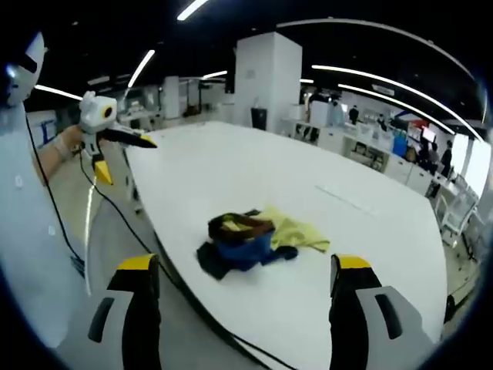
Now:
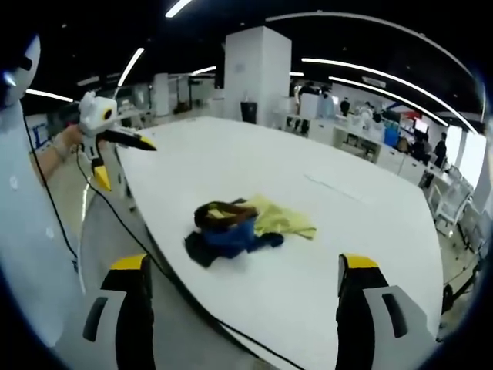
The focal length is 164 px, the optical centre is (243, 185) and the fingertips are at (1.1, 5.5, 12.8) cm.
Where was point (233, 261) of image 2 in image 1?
[246, 274]
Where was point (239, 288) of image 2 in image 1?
[251, 302]
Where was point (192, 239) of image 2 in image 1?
[205, 250]
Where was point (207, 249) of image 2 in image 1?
[221, 262]
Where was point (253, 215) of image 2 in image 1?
[270, 229]
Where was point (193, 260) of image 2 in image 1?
[205, 272]
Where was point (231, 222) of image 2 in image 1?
[247, 235]
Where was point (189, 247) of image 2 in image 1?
[201, 259]
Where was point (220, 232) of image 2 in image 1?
[236, 245]
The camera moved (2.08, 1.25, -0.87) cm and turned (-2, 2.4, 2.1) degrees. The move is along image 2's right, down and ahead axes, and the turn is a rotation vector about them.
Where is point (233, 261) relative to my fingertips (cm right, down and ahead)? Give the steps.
Same point in image 1: (246, 274)
Lens distortion: too large to triangulate
Estimated depth: about 31.5 cm
Right of the camera: about -2.1 cm
Down from the camera: about 15.9 cm
Offset = (right, down, depth) - fingertips = (-2.1, 15.9, 31.5) - (1.1, 5.5, 12.8) = (-3.2, 10.4, 18.7) cm
Between the fingers? no
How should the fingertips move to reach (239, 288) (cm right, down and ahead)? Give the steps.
Same point in image 1: (251, 302)
Lens distortion: too large to triangulate
Estimated depth: about 26.1 cm
Right of the camera: about -0.8 cm
Down from the camera: about 19.2 cm
Offset = (right, down, depth) - fingertips = (-0.8, 19.2, 26.1) - (1.1, 5.5, 12.8) = (-1.9, 13.7, 13.3) cm
Between the fingers? no
